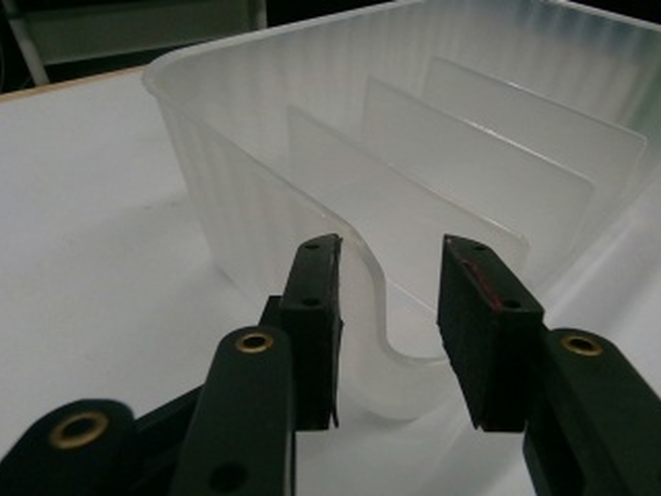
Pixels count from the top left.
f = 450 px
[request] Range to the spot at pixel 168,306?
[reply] It's about 19.8 cm away.
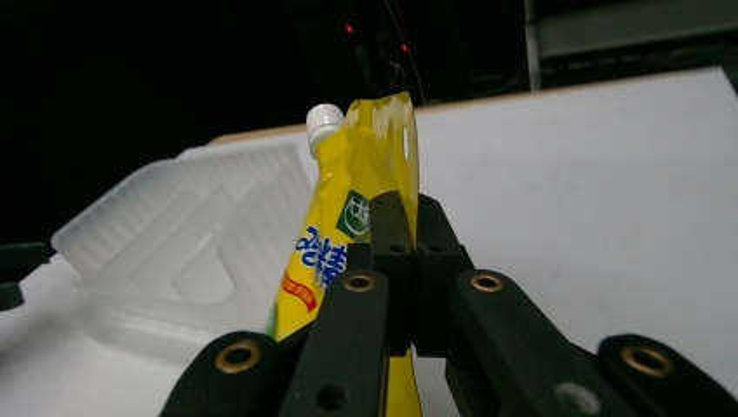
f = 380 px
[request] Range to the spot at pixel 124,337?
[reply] It's about 34.1 cm away.
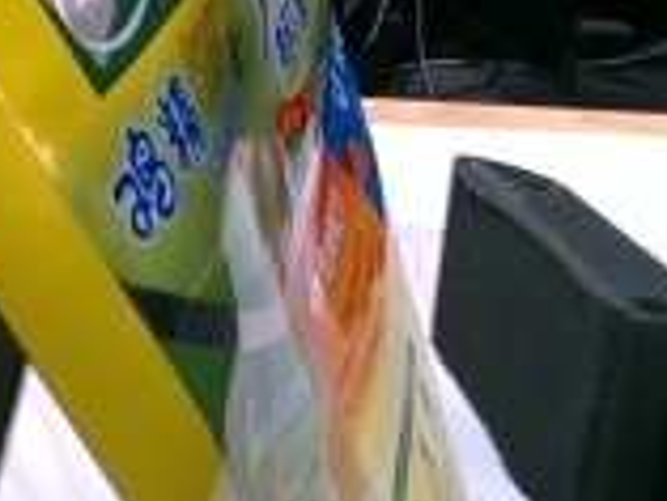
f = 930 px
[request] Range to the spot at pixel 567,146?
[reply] It's about 41.8 cm away.
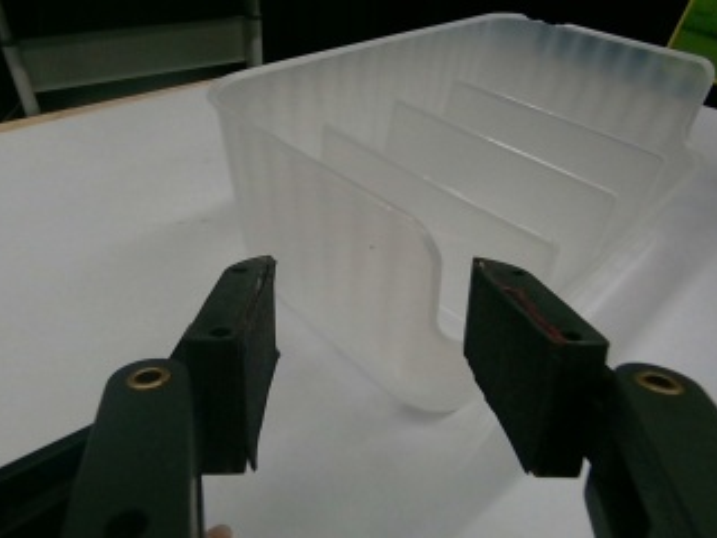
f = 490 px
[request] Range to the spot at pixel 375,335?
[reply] It's about 18.0 cm away.
